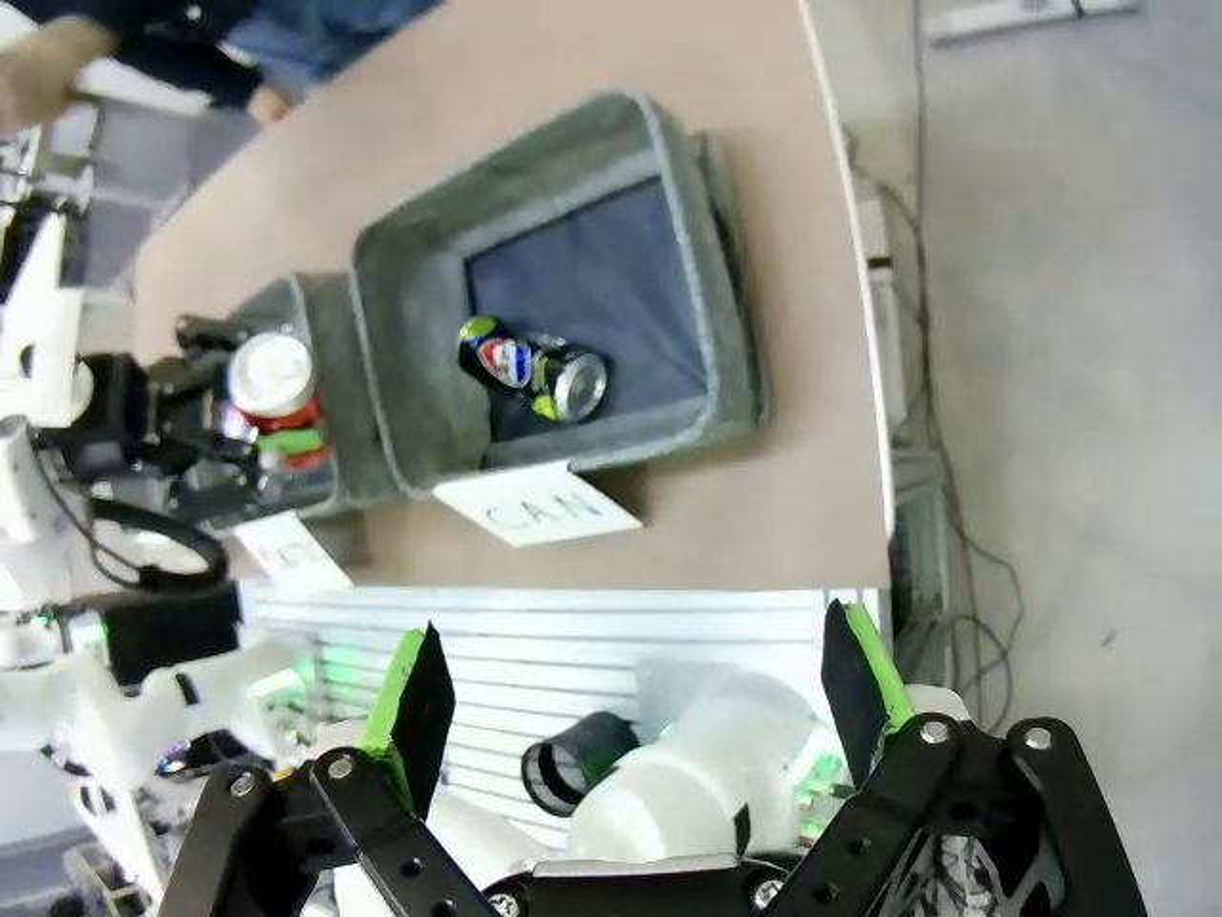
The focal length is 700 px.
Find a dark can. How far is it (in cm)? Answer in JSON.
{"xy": [558, 373], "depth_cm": 49.3}
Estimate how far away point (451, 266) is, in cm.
58.2
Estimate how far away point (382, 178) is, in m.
0.66
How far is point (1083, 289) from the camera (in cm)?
100.1
